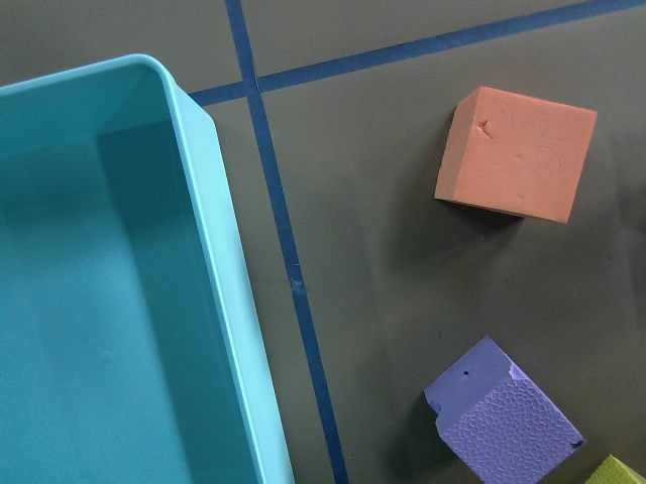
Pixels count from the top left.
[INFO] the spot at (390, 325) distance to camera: 321 millimetres
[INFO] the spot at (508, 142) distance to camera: 246 millimetres
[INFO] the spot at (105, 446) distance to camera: 339 millimetres
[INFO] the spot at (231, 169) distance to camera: 311 millimetres
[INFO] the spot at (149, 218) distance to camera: 315 millimetres
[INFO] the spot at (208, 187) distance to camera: 241 millimetres
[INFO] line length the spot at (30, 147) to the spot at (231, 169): 132 millimetres
